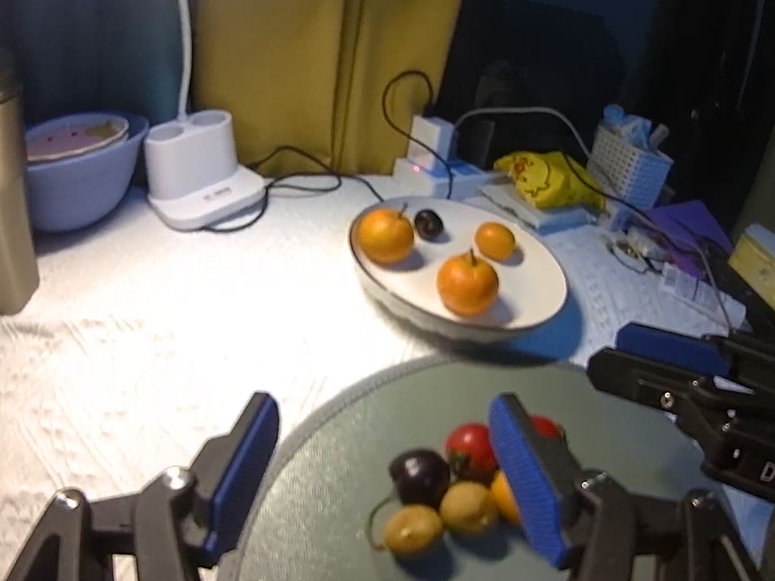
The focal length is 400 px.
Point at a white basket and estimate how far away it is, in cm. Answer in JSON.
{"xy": [633, 173], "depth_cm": 44.7}
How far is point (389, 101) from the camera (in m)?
0.40
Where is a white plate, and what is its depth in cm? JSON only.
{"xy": [531, 296], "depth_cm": 31.1}
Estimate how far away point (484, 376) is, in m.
0.24
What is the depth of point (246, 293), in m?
0.27
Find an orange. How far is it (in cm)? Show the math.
Location: (386, 231)
Opposite edges: (385, 207), (385, 264)
Apparent span = 264 − 207 = 57 px
Actual span ≈ 4.3 cm
Depth = focal length × actual span ÷ apparent span = 400 × 4.3 ÷ 57 = 30.2 cm
